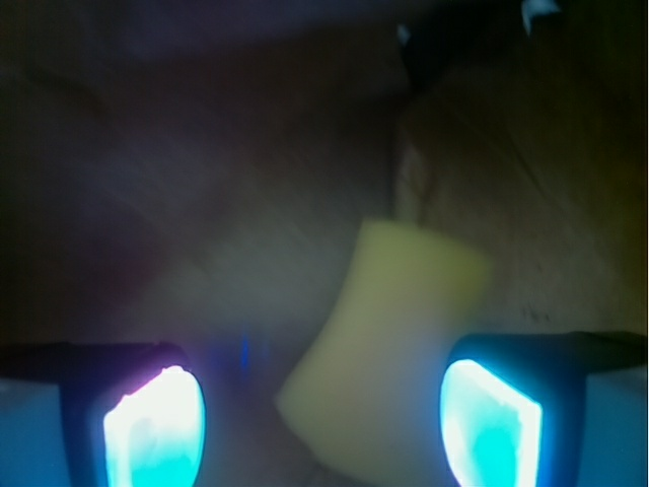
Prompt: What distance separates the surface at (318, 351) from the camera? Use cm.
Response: Approximately 9.5 centimetres.

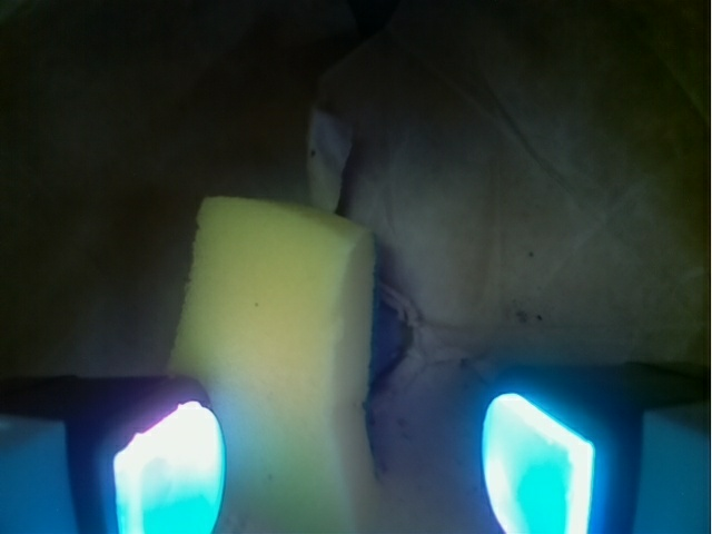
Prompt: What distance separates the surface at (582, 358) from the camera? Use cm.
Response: Approximately 8.4 centimetres.

